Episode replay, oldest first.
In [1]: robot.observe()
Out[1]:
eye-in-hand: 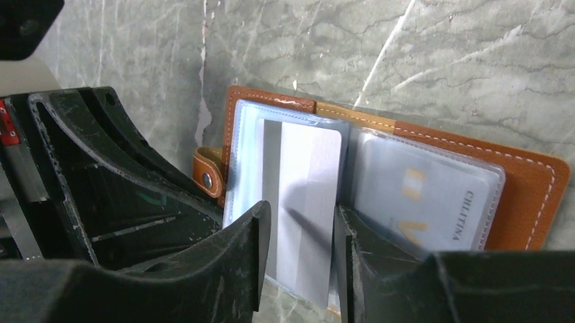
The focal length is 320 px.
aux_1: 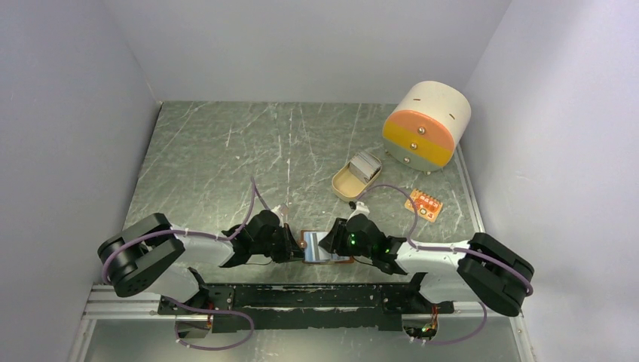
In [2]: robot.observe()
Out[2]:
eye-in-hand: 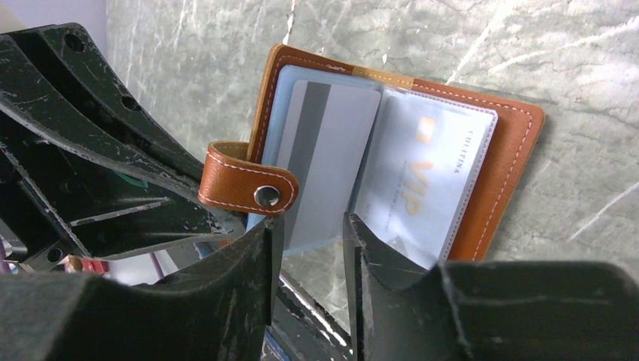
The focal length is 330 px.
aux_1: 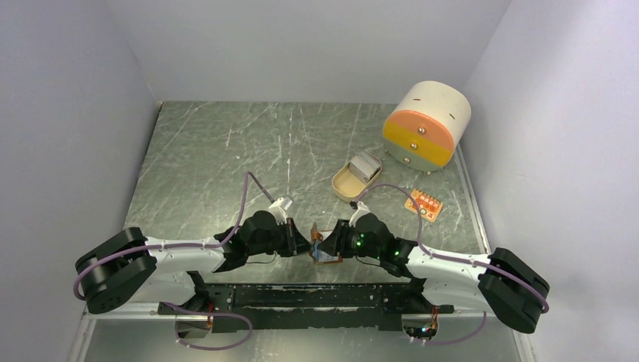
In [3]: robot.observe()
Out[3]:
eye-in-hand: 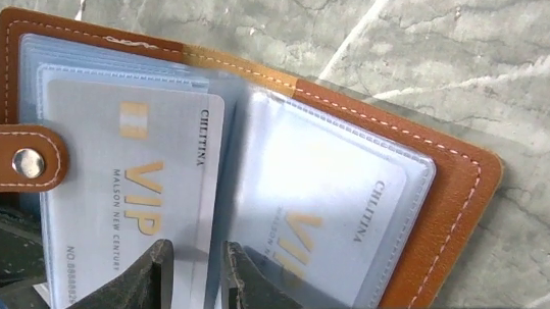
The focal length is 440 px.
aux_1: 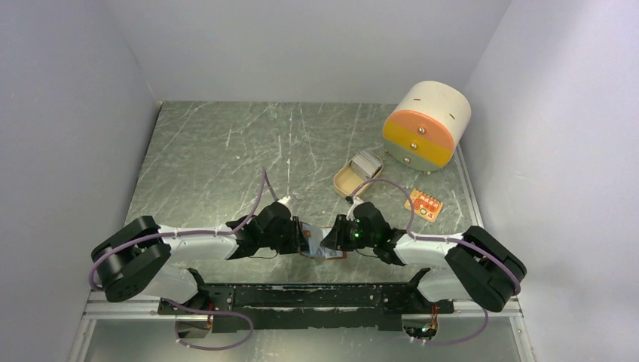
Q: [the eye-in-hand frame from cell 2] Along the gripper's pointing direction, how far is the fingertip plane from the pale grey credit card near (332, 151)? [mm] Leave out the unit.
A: 28
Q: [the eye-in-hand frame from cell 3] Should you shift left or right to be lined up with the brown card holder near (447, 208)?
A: right
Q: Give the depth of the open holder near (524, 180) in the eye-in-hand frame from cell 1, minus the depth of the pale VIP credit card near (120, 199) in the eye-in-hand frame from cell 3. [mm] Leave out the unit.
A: -43
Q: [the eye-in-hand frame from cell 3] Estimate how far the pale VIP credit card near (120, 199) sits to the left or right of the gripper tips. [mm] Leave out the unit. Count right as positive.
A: -25
